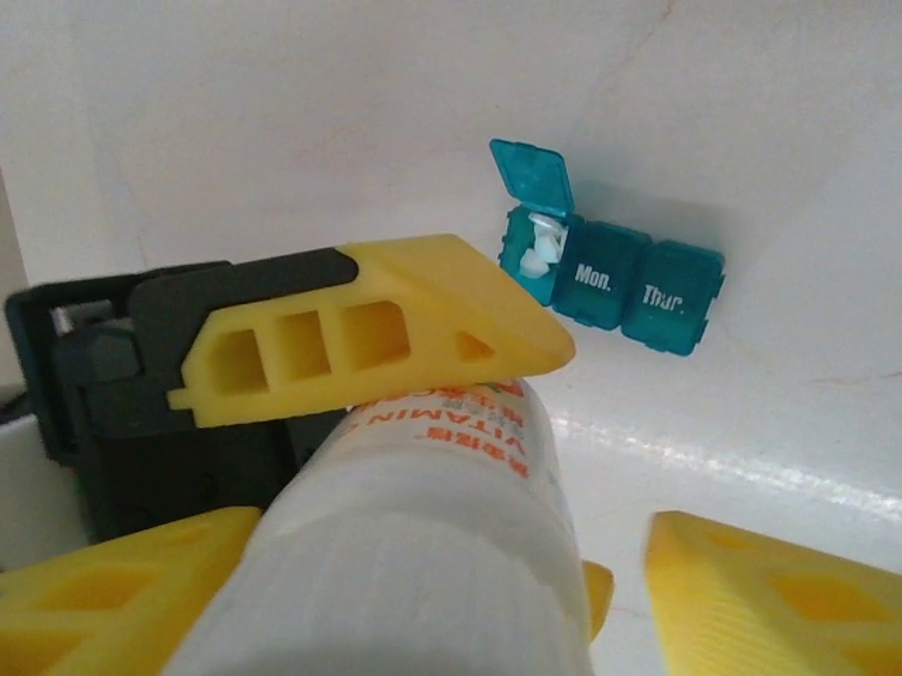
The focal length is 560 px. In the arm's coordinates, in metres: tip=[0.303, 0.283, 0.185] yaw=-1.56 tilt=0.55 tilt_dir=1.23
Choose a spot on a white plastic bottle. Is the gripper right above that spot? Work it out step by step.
White plastic bottle: pixel (424, 565)
Spot straight below the gripper: (639, 333)
Error right in the picture ~ 0.017 m (measured parallel to the ground, though from here the point appears left of the landing spot)
Error up in the picture ~ 0.026 m (measured parallel to the ground, though from here the point appears below the landing spot)
Picture right, in the arm's axes = (cos(yaw), sin(yaw)) = (cos(-1.56), sin(-1.56)) = (0.011, -1.000)
Picture up, in the arm's axes = (-sin(yaw), cos(yaw)) = (1.000, 0.011)
Move = error right * picture right + error up * picture up = 0.017 * (0.011, -1.000) + 0.026 * (1.000, 0.011) = (0.026, -0.017) m
Goal = tip + move = (0.303, 0.283) + (0.026, -0.017) = (0.329, 0.266) m
Length of the move = sqrt(0.026**2 + (-0.017)**2) = 0.031 m
Lined up (within 0.02 m)? 0.031 >= 0.02, so no
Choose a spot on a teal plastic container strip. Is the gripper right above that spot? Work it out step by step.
Teal plastic container strip: pixel (620, 289)
Spot straight below the gripper: (639, 333)
Error right in the picture ~ -0.009 m
Error up in the picture ~ 0.016 m
Picture right, in the arm's axes = (cos(yaw), sin(yaw)) = (cos(-1.56), sin(-1.56)) = (0.011, -1.000)
Picture up, in the arm's axes = (-sin(yaw), cos(yaw)) = (1.000, 0.011)
Move = error right * picture right + error up * picture up = -0.009 * (0.011, -1.000) + 0.016 * (1.000, 0.011) = (0.016, 0.009) m
Goal = tip + move = (0.303, 0.283) + (0.016, 0.009) = (0.319, 0.292) m
Length of the move = sqrt(0.016**2 + 0.009**2) = 0.018 m
Lined up (within 0.02 m)? 0.018 < 0.02, so yes
